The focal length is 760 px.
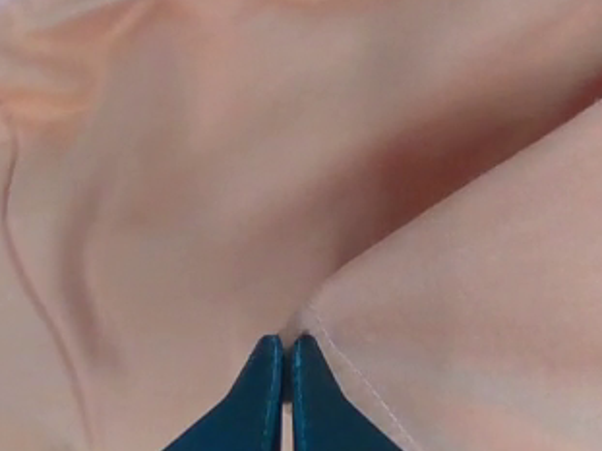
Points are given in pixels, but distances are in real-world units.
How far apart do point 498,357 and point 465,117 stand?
58 millimetres

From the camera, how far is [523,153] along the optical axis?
0.574ft

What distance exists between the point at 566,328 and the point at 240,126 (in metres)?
0.090

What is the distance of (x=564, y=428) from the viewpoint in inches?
7.25

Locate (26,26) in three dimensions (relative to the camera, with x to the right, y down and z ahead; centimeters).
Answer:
(-6.4, -4.6, 17.6)

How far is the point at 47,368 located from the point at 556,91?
14.5 cm

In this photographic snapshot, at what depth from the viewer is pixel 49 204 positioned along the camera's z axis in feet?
0.632

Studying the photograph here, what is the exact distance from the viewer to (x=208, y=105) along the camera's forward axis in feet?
0.595

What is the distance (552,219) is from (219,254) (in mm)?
80

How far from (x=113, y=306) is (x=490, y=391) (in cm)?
9.7

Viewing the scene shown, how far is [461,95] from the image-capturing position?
173 mm

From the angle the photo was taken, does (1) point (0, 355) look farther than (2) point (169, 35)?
Yes

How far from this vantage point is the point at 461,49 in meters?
0.171

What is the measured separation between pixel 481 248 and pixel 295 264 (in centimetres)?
4.5

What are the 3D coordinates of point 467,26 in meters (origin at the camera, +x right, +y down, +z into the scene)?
(0.037, -0.044, 0.170)

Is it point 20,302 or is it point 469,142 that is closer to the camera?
point 469,142

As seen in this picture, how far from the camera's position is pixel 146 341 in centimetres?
19.6

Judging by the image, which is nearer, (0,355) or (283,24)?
(283,24)

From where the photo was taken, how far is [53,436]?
0.206m

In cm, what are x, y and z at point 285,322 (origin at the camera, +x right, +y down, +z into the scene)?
(-0.4, 2.4, 19.1)

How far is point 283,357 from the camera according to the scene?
0.132 m
